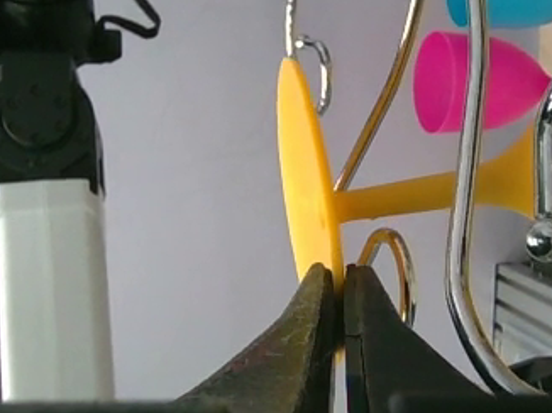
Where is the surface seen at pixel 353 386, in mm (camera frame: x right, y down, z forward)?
(10, 23, 86)

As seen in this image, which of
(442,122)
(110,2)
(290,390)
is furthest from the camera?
(110,2)

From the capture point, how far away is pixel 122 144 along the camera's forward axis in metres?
0.66

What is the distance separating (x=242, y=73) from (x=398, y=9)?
0.18 m

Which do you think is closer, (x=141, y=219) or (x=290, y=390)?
(x=290, y=390)

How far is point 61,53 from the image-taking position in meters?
0.39

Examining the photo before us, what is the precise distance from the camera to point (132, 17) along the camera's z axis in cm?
64.7

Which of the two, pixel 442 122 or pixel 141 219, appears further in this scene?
pixel 141 219

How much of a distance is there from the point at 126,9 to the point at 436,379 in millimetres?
621

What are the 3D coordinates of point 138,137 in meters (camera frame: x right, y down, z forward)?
(-0.132, -0.067, 0.664)

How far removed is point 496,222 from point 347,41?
0.889 feet

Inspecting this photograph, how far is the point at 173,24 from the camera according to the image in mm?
654

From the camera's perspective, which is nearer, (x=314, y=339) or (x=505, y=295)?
(x=314, y=339)

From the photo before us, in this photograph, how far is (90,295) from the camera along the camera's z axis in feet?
1.25

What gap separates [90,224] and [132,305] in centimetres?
31.6

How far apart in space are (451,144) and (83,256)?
0.46 m

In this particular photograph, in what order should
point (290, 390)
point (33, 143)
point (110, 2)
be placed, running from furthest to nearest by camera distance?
point (110, 2) → point (33, 143) → point (290, 390)

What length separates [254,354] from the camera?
9.5 cm

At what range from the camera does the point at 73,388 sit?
0.38 meters

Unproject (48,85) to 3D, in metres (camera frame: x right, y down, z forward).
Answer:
(-0.125, -0.067, 0.383)

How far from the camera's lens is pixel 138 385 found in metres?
0.70

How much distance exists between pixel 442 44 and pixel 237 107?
235mm

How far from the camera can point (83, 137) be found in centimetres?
38.7
